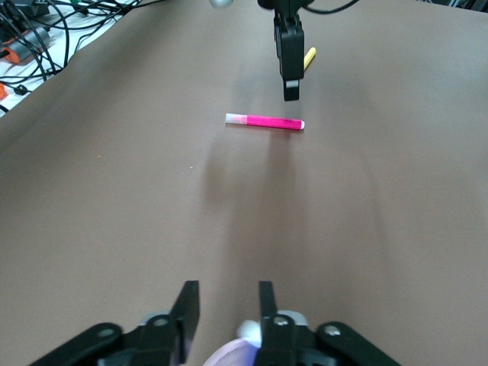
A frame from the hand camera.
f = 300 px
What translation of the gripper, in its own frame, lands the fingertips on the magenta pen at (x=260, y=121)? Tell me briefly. 3.3cm to the right, 14.0cm up and 33.6cm forward to reach the magenta pen at (x=260, y=121).
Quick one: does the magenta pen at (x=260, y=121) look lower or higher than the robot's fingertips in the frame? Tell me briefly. The magenta pen at (x=260, y=121) is higher in the frame.
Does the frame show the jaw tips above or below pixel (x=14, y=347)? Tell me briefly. The jaw tips appear above pixel (x=14, y=347) in the frame.
